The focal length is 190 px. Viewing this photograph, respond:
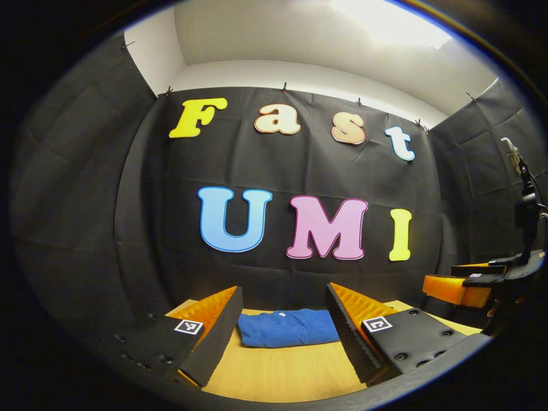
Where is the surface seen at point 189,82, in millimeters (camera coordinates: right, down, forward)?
(-699, -1143, 1043)

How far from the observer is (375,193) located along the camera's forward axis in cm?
80.7

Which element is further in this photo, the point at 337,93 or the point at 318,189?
the point at 337,93

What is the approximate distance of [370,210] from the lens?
78.7cm

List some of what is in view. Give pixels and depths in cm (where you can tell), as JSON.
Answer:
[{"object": "wooden table", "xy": [281, 371]}, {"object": "compact blue garment", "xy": [287, 328], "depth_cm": 53.1}]

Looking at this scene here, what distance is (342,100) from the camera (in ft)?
3.220

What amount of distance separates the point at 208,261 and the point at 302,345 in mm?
569

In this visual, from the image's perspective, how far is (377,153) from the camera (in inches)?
34.06

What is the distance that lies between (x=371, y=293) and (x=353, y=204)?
521mm

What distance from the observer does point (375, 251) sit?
0.748m

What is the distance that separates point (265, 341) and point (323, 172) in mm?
823

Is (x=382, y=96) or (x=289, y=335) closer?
(x=289, y=335)

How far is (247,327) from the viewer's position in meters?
0.490

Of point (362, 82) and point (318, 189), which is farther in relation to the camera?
point (362, 82)

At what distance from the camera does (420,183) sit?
823 mm

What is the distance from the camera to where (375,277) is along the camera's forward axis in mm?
726

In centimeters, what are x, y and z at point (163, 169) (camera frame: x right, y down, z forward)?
(-60.5, -22.7, 85.1)

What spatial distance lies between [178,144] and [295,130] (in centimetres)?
66.6
